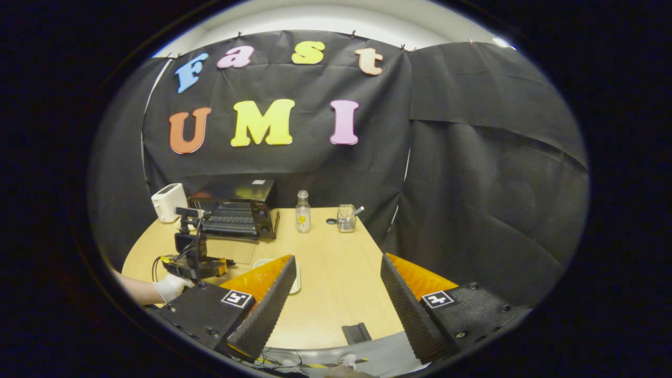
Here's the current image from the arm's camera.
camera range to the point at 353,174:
39.1 in
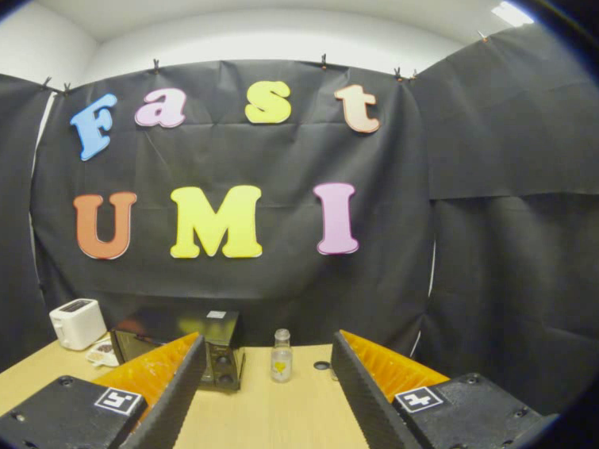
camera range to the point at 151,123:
36.6 in
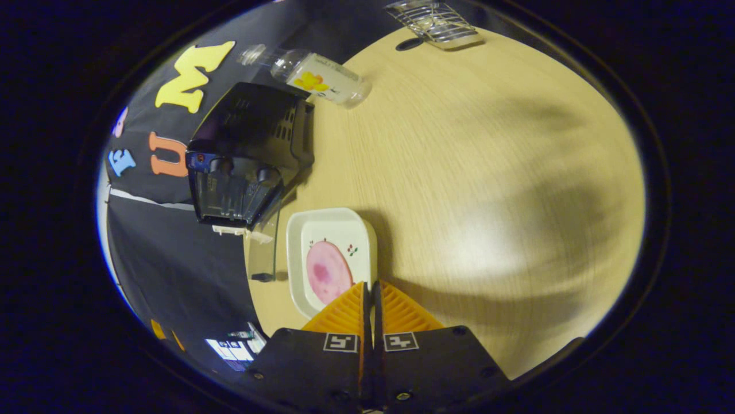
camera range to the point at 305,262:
8.9 in
